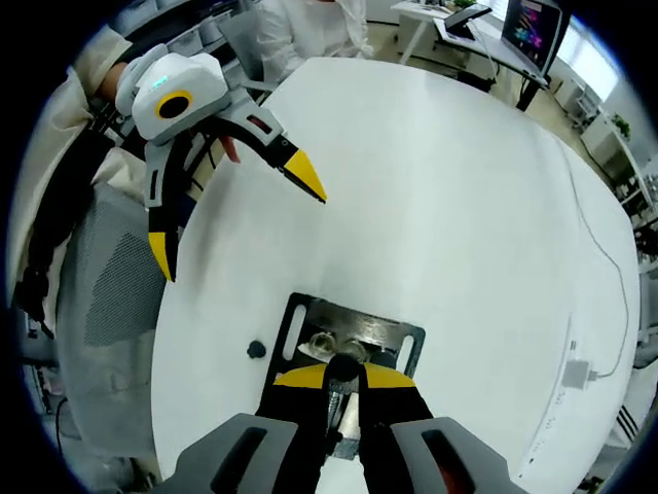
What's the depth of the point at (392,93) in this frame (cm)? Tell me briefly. The point at (392,93) lies at roughly 28.7 centimetres from the camera.
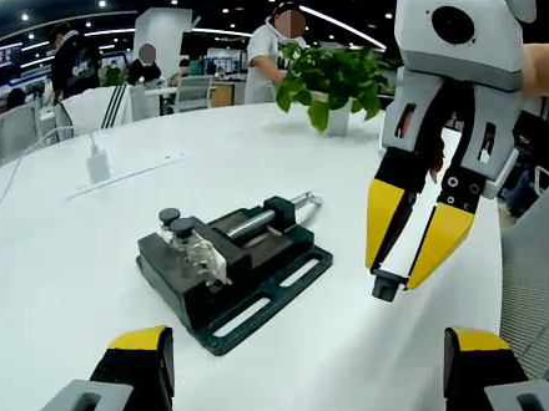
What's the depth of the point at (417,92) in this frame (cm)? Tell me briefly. The point at (417,92) lies at roughly 13.7 centimetres from the camera.
